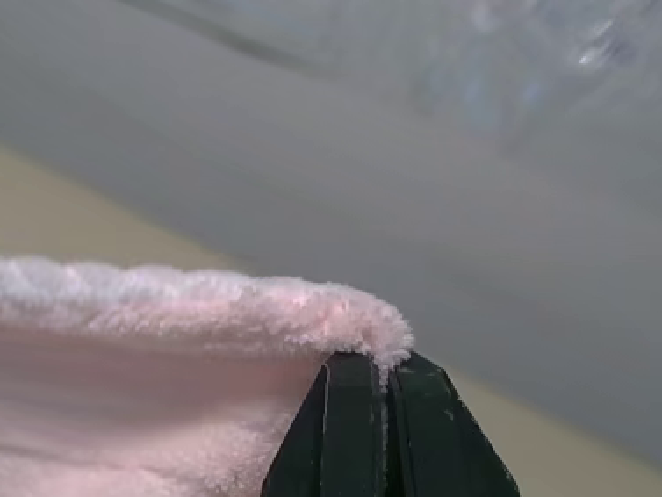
Prompt: What's the depth of pixel (590, 376) in this frame?
Response: 1.28 m

Prompt: Estimate the camera's range to pixel (188, 208).
Response: 1.43 m

Prompt: Of pixel (392, 243) and pixel (129, 227), which sits deeper in the scene?
Response: pixel (392, 243)

